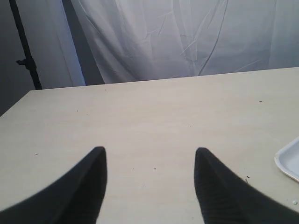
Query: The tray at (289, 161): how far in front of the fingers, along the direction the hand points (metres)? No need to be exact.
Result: That'd be 0.20 meters.
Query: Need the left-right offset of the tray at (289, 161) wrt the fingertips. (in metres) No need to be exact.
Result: Approximately 0.21 meters right.
